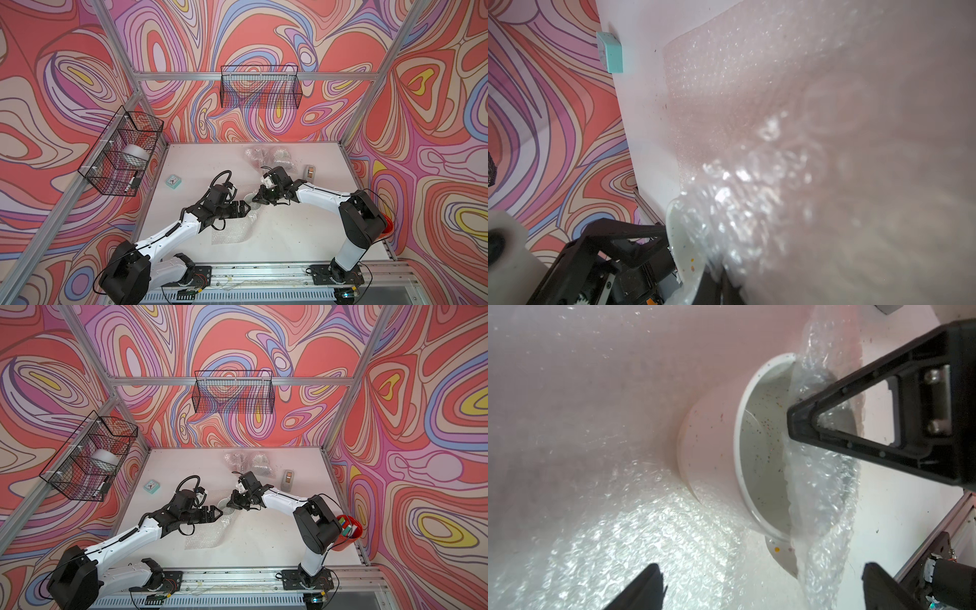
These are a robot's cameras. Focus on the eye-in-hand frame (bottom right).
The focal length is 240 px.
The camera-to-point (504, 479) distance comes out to 5.5 inches.
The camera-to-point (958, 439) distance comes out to 3.7 inches.
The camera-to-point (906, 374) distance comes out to 4.1 inches.
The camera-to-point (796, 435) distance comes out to 4.7 inches.
